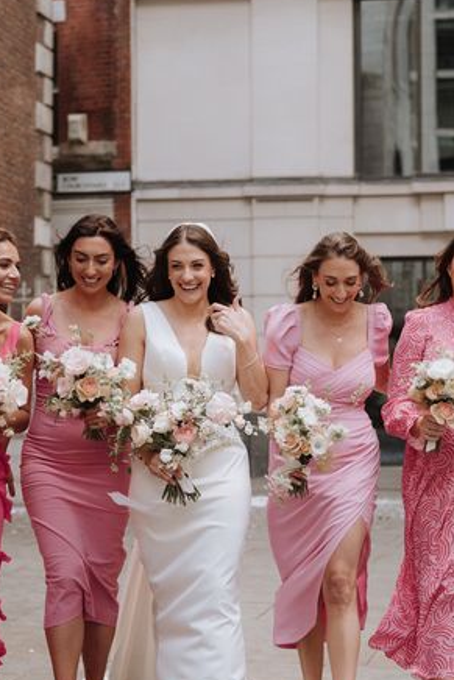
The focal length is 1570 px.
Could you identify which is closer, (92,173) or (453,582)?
(453,582)

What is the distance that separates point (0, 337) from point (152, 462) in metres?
1.01

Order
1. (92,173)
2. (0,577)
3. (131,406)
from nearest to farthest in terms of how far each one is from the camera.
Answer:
(131,406), (0,577), (92,173)

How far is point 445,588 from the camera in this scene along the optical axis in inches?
234

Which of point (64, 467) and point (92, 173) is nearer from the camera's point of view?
point (64, 467)

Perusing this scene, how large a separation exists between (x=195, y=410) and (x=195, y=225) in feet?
3.34

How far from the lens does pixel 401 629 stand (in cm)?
613

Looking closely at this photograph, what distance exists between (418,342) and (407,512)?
0.67m

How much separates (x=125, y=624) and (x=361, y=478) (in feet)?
4.64

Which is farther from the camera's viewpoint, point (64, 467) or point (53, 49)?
point (53, 49)

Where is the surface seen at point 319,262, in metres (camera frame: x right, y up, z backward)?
(0.36, 0.31, -6.21)

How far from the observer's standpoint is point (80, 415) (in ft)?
19.6

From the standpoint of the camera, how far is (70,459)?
6.25 m

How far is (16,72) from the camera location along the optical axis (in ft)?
66.1

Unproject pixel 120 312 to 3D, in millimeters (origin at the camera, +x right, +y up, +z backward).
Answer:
(-439, 113, -6494)

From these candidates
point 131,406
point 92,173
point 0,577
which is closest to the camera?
point 131,406

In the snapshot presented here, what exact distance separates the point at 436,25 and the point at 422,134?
157cm

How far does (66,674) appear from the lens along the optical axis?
19.8 ft

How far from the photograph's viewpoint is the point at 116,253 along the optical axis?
21.1 ft

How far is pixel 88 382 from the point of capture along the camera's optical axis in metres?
5.86

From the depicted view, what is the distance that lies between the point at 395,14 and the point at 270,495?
17669 mm

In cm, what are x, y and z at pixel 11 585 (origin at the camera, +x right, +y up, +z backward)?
(-148, -169, -1079)

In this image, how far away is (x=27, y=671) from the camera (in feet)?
25.5
